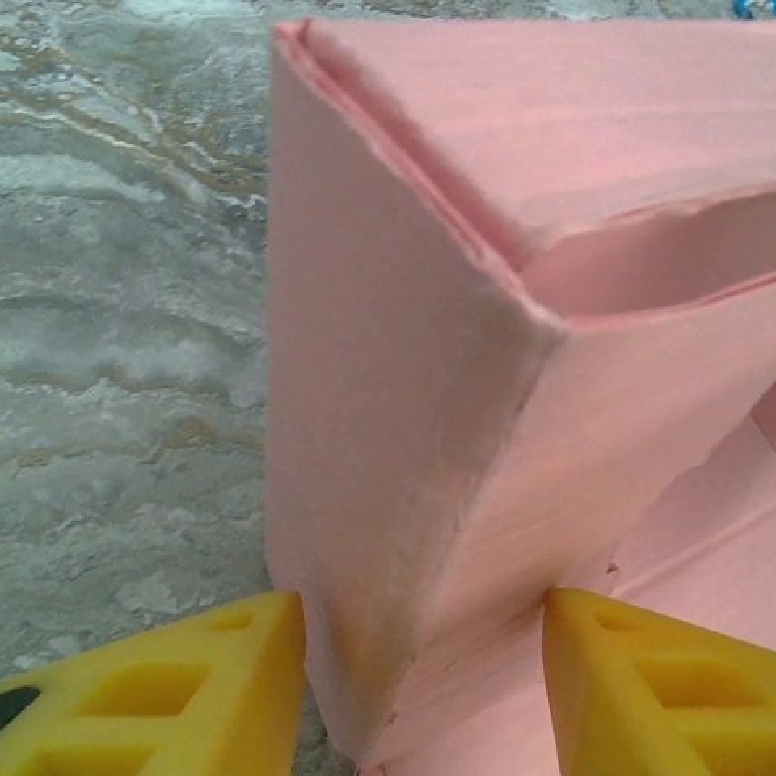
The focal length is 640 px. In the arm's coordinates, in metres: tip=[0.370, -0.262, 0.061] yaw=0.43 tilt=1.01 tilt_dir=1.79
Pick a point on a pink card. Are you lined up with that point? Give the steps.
Pink card: pixel (595, 267)
Going straight down, the gripper lands at: (421, 627)
Offset right in the image: about -0.005 m (measured parallel to the ground, though from here the point appears right of the landing spot)
Offset up in the image: about 0.017 m
Image right, in the arm's axes = (cos(yaw), sin(yaw)) = (cos(0.43), sin(0.43)) = (0.909, 0.417)
Image up, in the arm's axes = (-sin(yaw), cos(yaw)) = (-0.417, 0.909)
Move = offset right * image right + offset up * image up = -0.005 * (0.909, 0.417) + 0.017 * (-0.417, 0.909) = (-0.012, 0.013) m
New position = tip + move = (0.370, -0.262) + (-0.012, 0.013) = (0.358, -0.249) m
Length of the move = sqrt((-0.012)^2 + 0.013^2) = 0.018 m
Lined up (within 0.02 m)? 0.018 < 0.02, so yes
